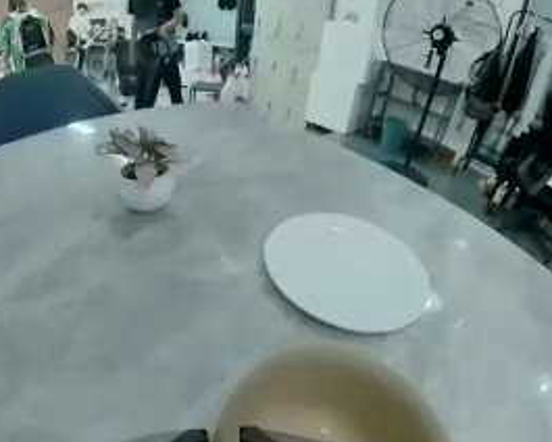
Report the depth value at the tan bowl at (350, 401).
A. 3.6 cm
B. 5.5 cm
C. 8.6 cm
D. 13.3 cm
D
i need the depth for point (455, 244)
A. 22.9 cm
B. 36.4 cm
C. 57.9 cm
B
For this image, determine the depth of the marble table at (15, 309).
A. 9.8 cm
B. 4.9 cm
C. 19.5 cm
C
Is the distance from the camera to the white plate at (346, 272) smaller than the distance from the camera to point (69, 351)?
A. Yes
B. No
B
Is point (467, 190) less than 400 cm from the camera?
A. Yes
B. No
A
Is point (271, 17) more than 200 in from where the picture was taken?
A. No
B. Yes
A
